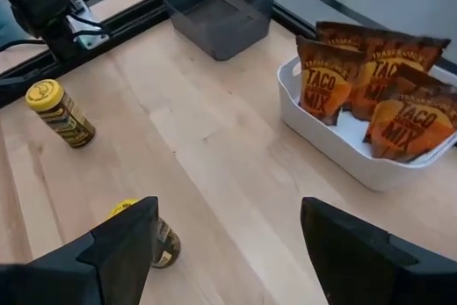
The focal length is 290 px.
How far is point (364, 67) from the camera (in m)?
0.334
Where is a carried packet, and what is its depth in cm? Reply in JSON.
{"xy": [424, 108], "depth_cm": 28.4}
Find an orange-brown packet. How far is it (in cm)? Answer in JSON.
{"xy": [330, 63], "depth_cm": 31.9}
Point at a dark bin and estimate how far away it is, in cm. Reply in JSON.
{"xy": [223, 24], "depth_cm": 44.0}
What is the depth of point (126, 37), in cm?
58.3
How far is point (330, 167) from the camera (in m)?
0.368
